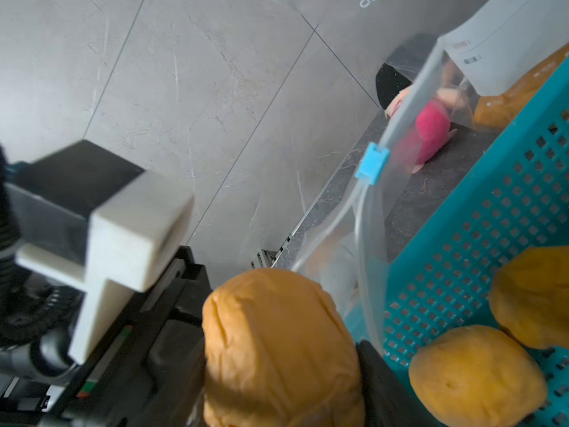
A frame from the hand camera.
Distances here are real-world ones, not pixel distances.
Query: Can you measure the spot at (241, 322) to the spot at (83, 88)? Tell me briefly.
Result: My estimate is 52.5 cm.
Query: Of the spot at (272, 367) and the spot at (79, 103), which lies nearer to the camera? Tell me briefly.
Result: The spot at (272, 367), it seems.
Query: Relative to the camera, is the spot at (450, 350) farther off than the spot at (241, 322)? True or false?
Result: True.
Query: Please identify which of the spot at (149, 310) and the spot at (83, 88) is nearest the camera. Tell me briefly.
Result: That's the spot at (149, 310).
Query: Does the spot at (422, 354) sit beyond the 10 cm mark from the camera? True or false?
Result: True.
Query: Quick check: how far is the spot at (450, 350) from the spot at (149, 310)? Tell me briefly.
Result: 22.1 cm or so.
